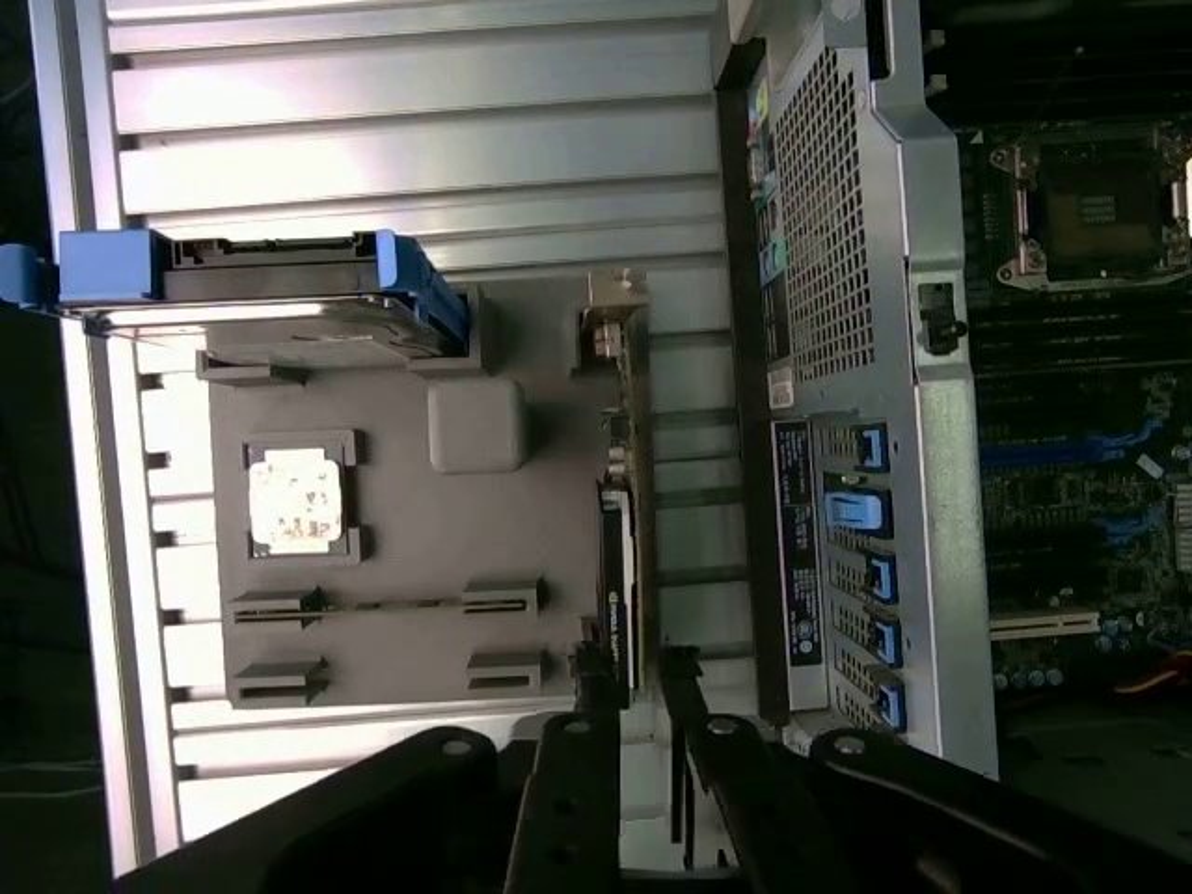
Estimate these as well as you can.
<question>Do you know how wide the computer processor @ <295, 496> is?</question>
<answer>4.4 centimeters</answer>
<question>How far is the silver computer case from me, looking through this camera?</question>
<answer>21.9 centimeters</answer>
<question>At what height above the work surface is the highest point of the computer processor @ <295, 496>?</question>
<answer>2.2 centimeters</answer>
